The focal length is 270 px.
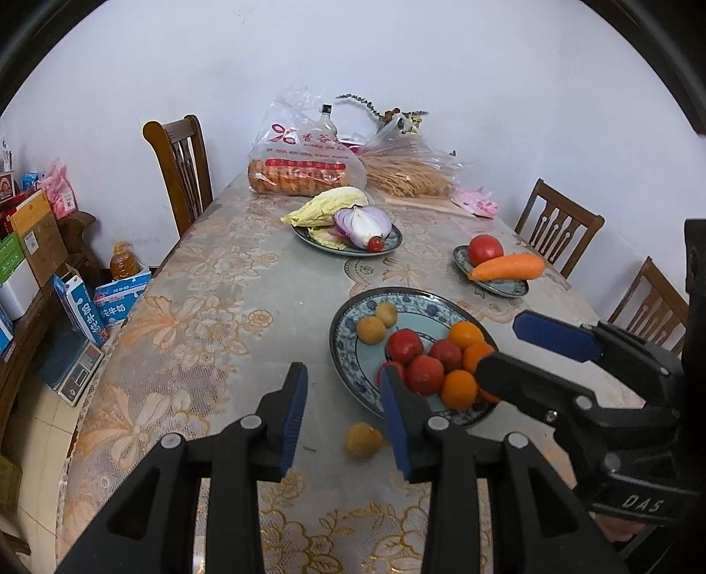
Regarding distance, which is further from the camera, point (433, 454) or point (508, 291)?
point (508, 291)

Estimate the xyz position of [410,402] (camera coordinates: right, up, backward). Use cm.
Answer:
(2.4, -3.5, -8.7)

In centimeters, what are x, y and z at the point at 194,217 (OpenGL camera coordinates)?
(-43.6, 25.0, -69.5)

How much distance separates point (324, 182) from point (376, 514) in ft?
1.805

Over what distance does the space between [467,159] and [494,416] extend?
1.341 meters

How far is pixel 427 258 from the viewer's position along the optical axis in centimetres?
42.0

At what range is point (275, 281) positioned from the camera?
31.5 cm

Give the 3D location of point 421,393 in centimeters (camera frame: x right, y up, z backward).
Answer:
(6.4, -7.3, -20.0)

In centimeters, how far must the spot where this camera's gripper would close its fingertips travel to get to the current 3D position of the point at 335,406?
8.5

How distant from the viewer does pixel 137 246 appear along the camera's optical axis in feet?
3.771

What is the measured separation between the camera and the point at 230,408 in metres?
0.184

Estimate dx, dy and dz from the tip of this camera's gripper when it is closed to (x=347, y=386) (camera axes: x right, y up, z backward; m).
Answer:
(0.005, -0.028, -0.064)

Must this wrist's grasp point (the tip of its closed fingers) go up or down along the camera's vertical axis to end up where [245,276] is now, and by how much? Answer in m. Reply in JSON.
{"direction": "up", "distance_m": 0.065}

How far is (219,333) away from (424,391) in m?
0.191

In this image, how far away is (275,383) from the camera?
21.0 cm

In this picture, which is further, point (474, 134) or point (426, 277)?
point (474, 134)

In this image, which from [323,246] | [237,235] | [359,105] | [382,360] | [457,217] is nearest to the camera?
[382,360]

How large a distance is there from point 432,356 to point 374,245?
0.183 m

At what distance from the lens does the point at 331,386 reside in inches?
8.49

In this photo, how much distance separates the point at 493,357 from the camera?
0.312 ft

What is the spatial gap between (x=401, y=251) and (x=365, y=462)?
329 millimetres

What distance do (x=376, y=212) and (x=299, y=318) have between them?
0.694 ft

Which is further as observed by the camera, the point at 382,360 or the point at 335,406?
the point at 382,360

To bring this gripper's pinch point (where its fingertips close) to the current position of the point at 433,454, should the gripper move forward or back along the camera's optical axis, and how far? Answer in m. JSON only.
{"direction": "back", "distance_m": 0.064}

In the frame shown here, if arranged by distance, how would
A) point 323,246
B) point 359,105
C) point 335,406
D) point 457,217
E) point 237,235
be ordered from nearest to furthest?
1. point 335,406
2. point 323,246
3. point 237,235
4. point 457,217
5. point 359,105

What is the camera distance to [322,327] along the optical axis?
0.267m

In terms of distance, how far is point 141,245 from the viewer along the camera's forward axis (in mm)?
1156
